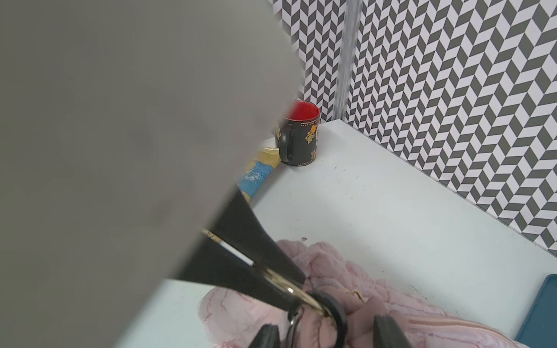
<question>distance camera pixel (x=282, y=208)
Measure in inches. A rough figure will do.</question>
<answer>Roughly 19 inches.</answer>
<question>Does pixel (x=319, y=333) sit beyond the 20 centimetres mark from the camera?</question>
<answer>No.</answer>
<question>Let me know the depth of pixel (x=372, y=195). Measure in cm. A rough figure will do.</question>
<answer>Depth: 54 centimetres.</answer>
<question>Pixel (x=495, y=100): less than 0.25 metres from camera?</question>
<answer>No.</answer>
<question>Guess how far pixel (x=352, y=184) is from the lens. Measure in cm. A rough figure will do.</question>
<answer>I'd estimate 56 centimetres.</answer>
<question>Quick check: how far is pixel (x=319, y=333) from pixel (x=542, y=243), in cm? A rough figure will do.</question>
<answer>They're about 57 centimetres apart.</answer>
